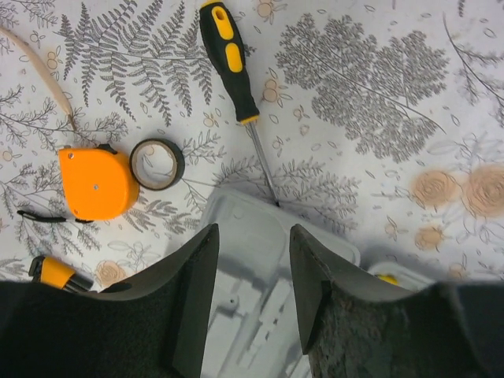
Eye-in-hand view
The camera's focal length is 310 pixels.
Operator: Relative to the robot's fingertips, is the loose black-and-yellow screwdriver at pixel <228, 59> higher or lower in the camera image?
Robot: higher
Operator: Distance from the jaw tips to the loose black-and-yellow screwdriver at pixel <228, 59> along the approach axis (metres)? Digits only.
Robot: 0.122
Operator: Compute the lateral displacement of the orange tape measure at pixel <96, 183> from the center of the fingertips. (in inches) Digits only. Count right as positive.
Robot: -4.9
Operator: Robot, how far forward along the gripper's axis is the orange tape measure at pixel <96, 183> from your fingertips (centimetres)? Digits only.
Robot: 7.9
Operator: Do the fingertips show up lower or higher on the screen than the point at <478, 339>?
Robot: higher
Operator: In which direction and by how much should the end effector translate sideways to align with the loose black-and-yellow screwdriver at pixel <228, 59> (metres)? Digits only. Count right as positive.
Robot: -0.017
